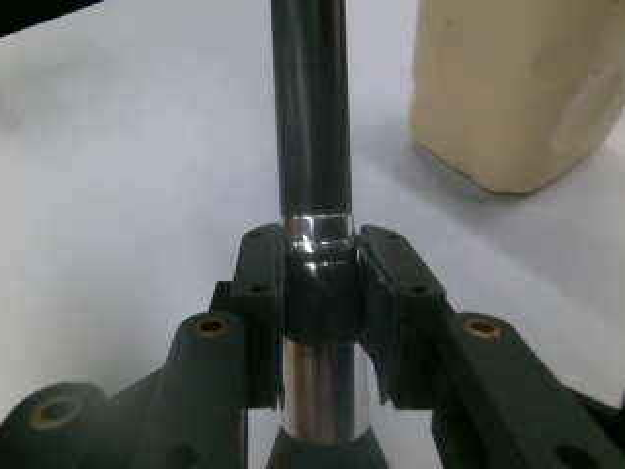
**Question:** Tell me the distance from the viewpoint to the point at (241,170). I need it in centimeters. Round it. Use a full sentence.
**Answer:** The estimated depth of the point at (241,170) from the camera is 25 cm.

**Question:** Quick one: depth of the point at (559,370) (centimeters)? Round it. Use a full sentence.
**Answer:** The distance between the lens and the point at (559,370) is 17 cm.

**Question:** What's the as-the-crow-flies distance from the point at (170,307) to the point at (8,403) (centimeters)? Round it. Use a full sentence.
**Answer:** In the real scene, the point at (170,307) and the point at (8,403) are separated by 8 cm, point to point.

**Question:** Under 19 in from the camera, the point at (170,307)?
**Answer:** Yep.

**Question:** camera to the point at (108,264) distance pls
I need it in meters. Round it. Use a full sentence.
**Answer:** From the viewpoint of this photo, the point at (108,264) is 0.22 m away.

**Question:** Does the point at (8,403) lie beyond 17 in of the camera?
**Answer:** Nope.

